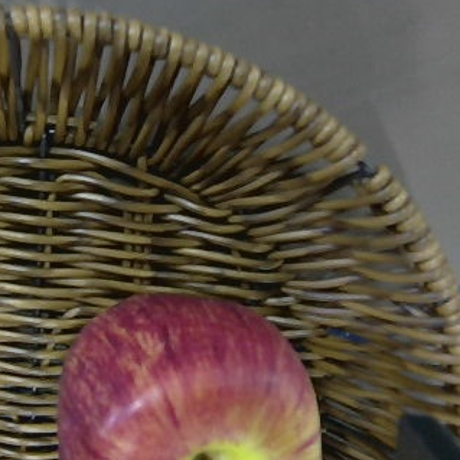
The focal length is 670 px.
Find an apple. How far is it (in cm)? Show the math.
Position in the image: (191, 418)
Endpoints: (58, 426), (319, 426)
Size in the image = 319 - 58 = 261 px
Real size ≈ 6.3 cm
Depth = focal length * real size / size in the image = 670 * 6.3 / 261 = 16.2 cm
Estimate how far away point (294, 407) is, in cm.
15.5
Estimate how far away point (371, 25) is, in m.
0.198
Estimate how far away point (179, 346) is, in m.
0.157
